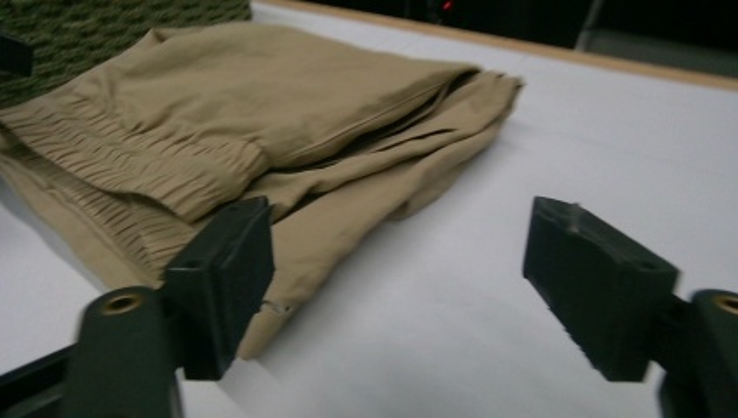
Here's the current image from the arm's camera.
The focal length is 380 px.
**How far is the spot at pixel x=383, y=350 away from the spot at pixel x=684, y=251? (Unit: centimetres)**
Looks like 17.0 cm.

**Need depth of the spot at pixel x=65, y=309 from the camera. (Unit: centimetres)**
Estimated at 17.7 cm.

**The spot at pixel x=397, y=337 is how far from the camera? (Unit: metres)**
It's 0.162 m away.

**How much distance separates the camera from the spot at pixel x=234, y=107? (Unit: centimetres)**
25.7 cm or so.

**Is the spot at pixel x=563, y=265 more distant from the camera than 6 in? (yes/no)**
No.

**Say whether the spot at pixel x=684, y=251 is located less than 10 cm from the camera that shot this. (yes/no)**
No.

